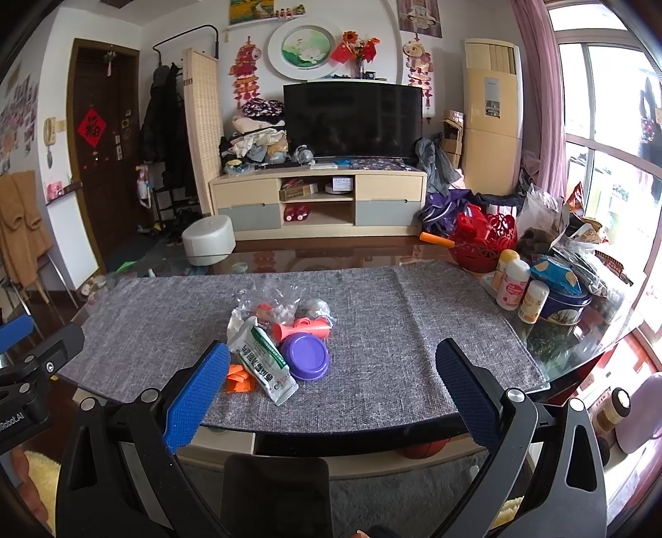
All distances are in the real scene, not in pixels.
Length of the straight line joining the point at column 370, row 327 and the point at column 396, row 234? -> 4.6 feet
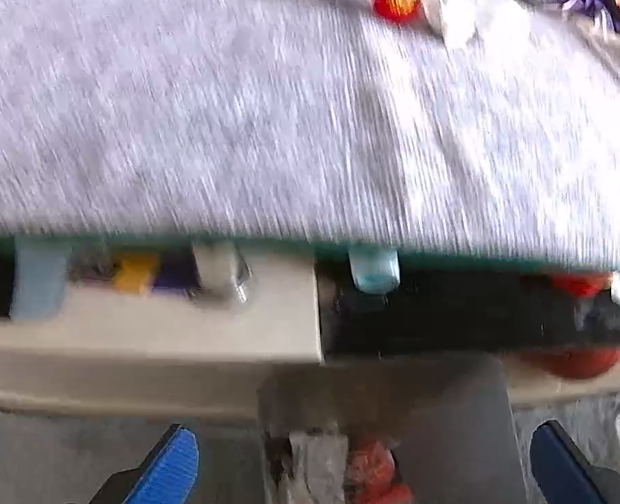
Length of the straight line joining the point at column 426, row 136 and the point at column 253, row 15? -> 0.5 feet
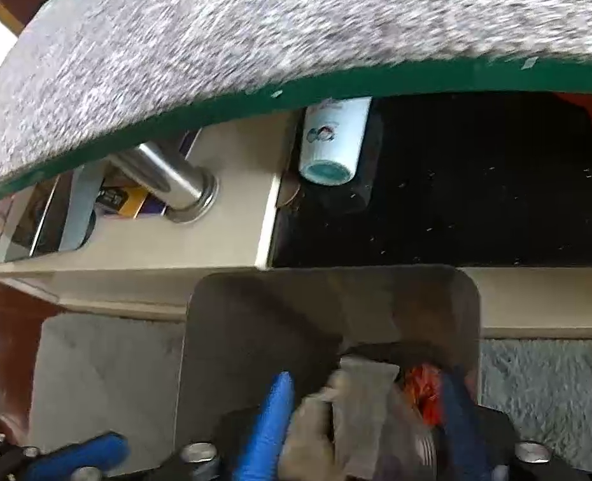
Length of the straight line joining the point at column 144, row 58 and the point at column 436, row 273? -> 0.6 feet
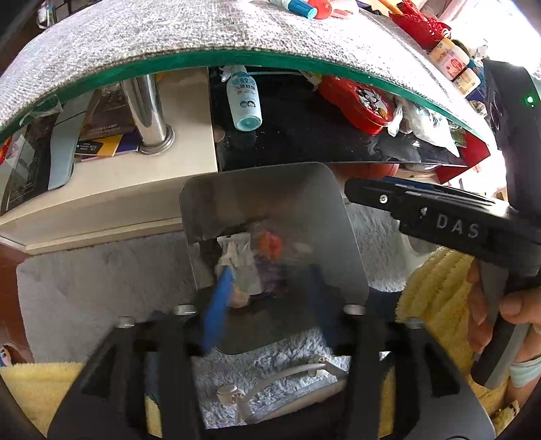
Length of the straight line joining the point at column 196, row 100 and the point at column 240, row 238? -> 0.7 feet
